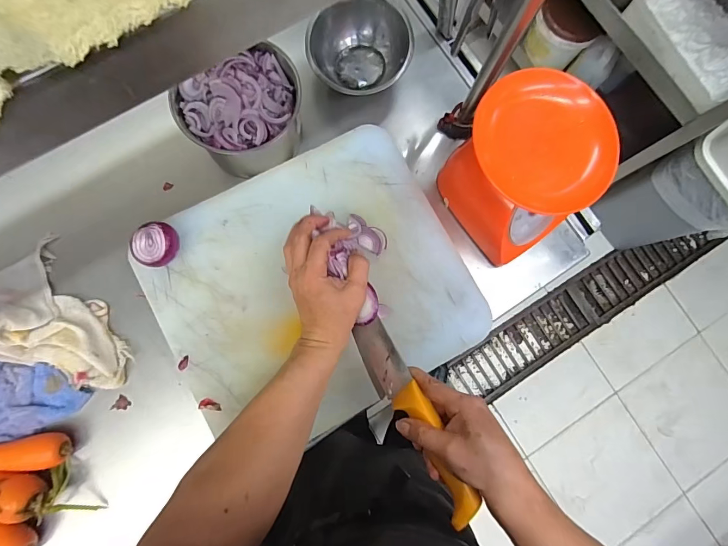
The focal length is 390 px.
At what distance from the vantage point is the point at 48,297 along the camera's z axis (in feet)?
1.69

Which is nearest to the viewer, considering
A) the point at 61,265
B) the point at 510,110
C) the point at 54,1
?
the point at 54,1

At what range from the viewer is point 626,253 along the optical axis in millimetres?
1477

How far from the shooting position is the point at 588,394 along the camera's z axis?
4.656 ft

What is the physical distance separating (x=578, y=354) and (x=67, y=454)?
1.49 m

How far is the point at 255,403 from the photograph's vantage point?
15.19 inches

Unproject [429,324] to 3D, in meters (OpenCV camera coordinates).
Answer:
(0.088, 0.070, 0.532)

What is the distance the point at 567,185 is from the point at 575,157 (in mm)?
30

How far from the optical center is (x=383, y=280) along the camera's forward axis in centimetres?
52.8

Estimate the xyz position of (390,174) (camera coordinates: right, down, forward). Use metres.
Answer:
(0.037, -0.137, 0.546)

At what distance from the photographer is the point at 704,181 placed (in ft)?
3.29

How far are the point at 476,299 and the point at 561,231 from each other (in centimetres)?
17.8

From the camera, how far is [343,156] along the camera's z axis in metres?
0.55

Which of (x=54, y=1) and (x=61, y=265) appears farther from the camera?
(x=61, y=265)

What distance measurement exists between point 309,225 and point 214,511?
0.930ft

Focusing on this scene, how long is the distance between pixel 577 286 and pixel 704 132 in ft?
2.12

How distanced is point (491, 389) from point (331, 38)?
4.025 ft

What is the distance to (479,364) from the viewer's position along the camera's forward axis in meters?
1.41

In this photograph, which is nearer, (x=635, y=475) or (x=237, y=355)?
(x=237, y=355)

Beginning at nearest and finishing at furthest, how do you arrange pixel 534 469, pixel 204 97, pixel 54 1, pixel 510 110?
pixel 54 1 → pixel 510 110 → pixel 204 97 → pixel 534 469

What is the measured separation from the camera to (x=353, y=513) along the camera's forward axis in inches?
16.08

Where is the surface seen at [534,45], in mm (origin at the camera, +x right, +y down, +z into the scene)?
(522, -699, 1202)

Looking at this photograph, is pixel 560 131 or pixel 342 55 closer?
pixel 560 131
